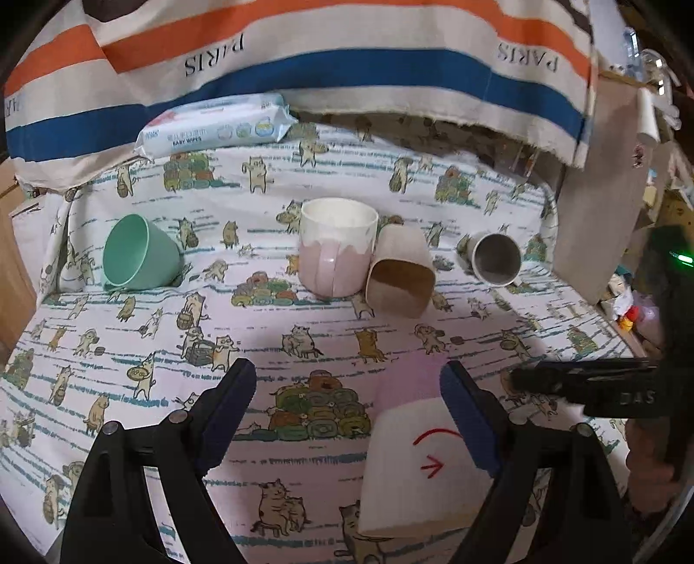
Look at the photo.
- Which is further off, the grey-lined mug at (495, 258) or the beige cup at (401, 271)?
- the grey-lined mug
- Tell me if the surface at (198, 374) is nearer to the camera than 30 centimeters.
- yes
- Estimate how far from the lens the white-and-pink cup at (417, 460) is.
- 14.5 centimeters
- What's the range from the camera to the cat-print cloth at (130, 347)?
- 20.0 centimeters
